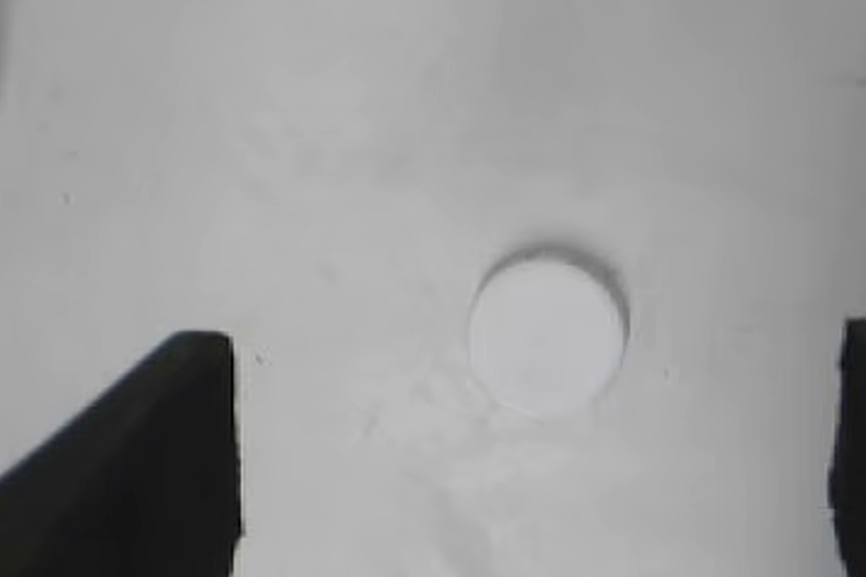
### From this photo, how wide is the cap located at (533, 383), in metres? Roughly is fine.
0.04 metres

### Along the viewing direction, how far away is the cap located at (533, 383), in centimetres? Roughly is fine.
30 centimetres

